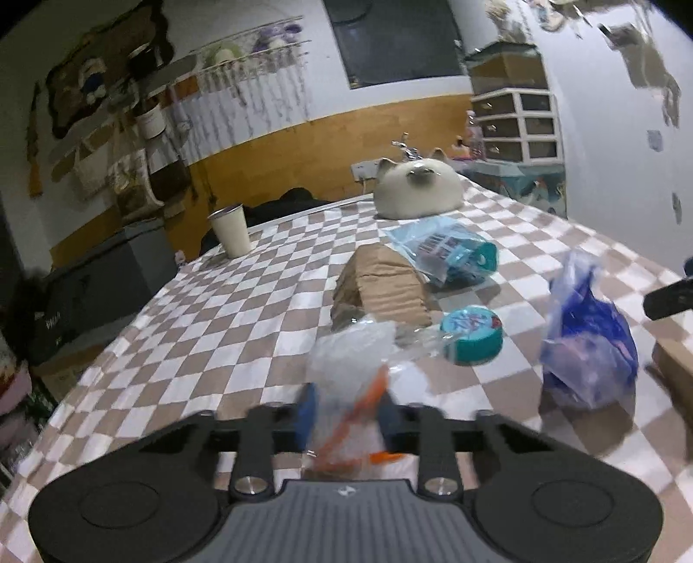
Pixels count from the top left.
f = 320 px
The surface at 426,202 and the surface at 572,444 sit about 49.8 centimeters from each other.
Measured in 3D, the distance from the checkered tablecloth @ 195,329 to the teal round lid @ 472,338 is 33.0 centimeters.
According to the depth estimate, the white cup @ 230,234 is 63.0 centimeters from the camera.
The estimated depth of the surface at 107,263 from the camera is 118.3 centimeters.
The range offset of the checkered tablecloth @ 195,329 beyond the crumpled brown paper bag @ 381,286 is 13.5 centimeters.
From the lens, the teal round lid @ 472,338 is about 21.0 centimeters away.
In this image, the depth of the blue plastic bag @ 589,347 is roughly 12.6 centimeters.
